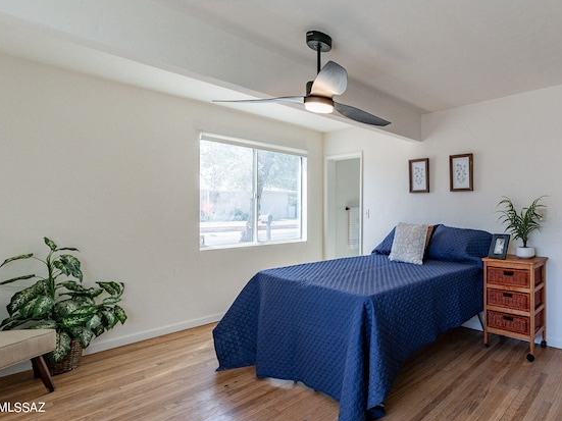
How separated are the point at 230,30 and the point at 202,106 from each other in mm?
1656

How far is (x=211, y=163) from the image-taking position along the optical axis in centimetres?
384

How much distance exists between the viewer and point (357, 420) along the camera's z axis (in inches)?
70.5

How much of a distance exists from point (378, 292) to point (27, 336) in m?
2.28

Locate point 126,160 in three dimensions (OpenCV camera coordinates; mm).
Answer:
(-1441, -467, 3185)

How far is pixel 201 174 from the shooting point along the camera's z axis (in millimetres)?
3766

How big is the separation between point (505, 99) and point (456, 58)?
1.26 metres

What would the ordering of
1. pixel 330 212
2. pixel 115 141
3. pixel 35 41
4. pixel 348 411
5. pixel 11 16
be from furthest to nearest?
pixel 330 212 > pixel 115 141 > pixel 35 41 > pixel 348 411 > pixel 11 16

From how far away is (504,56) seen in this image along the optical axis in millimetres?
2429

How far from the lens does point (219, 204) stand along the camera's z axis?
154 inches

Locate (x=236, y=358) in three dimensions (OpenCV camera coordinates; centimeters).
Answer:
(-35, 115, 265)

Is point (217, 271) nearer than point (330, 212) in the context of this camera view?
Yes

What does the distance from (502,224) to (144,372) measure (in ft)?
11.5

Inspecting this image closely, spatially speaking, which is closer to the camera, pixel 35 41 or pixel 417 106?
pixel 35 41

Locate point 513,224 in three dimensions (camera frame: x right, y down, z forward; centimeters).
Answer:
(212, 13, 310)

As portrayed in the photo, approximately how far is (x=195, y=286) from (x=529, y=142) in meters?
3.60

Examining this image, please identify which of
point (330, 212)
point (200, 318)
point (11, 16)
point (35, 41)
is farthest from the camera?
point (330, 212)

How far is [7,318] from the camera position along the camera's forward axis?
2533 millimetres

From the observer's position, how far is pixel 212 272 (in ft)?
12.4

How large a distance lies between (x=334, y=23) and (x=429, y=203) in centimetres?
255

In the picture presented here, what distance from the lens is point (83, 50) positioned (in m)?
2.43

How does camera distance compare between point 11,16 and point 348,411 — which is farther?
point 348,411

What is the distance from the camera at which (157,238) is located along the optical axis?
11.1ft
